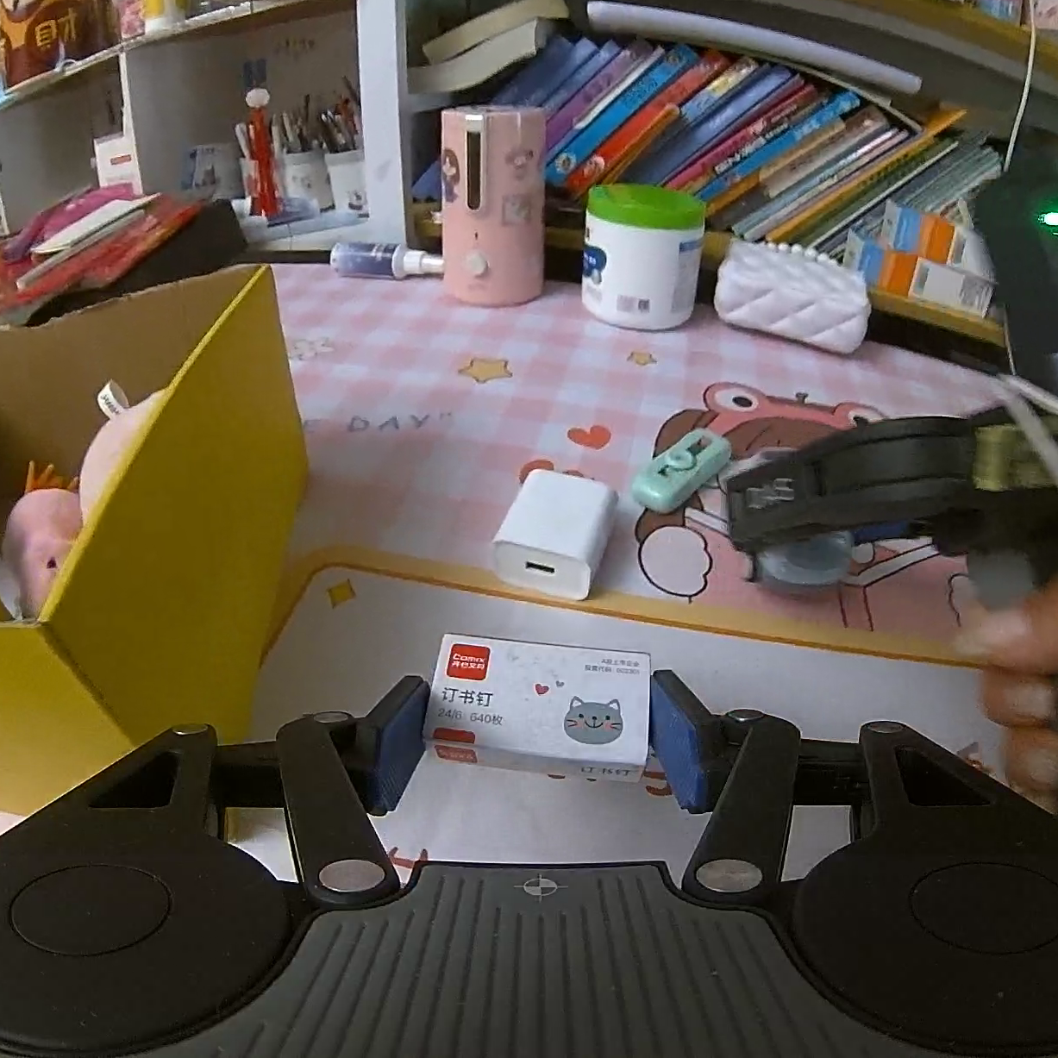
- Estimate the distance that separates the white charger block at 557,526 and the white quilted purse at 778,289.
- roughly 30.9cm
- What distance is the yellow cardboard box from the camera at?
- I'd say 15.1cm.
- Estimate depth: the white charger block at 557,526.
- It's roughly 27.2cm from the lens.
